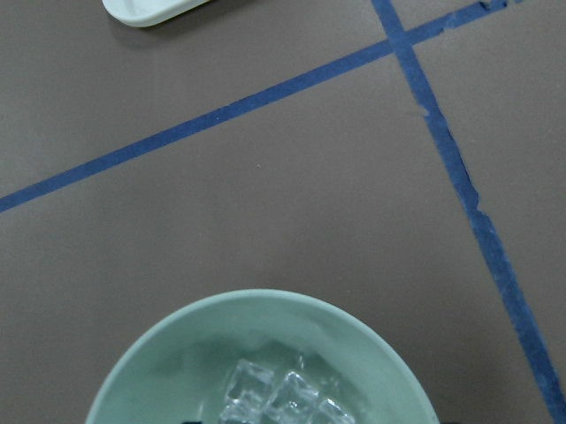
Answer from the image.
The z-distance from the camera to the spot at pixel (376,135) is 22 centimeters.
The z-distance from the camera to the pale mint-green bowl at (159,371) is 18 centimeters.
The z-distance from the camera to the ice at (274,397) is 20 centimeters.
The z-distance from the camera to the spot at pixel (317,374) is 20 centimeters.
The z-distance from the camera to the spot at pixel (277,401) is 20 centimeters.
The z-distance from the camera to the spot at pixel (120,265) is 24 centimeters.
